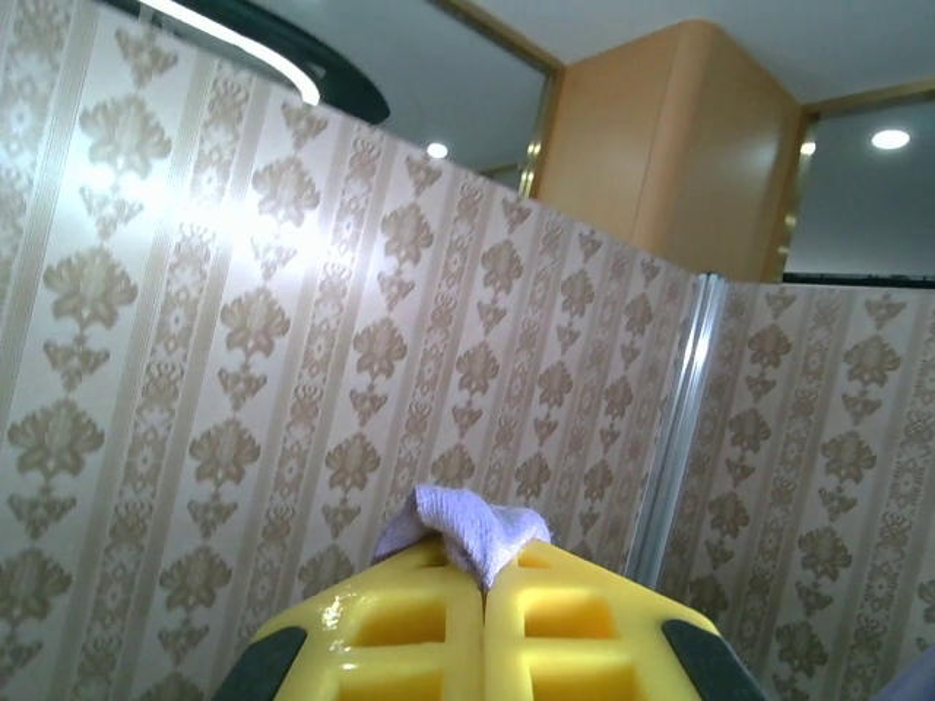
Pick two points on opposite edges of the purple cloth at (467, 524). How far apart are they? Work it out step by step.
True span ≈ 1.0 cm
Endpoints: (457, 565), (475, 493)
Span in pixels = sqrt((475 - 457)^2 + (565 - 493)^2) = 74 px
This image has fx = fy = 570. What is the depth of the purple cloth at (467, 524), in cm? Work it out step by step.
Distance from the camera = focal length * true span / span in pixels = 570 * 1.0 / 74 = 7.7 cm
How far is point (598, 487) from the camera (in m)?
0.90
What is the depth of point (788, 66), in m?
2.14
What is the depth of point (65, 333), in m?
0.48
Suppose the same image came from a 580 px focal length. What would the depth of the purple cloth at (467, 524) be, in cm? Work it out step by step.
Distance from the camera = focal length * true span / span in pixels = 580 * 1.0 / 74 = 7.8 cm
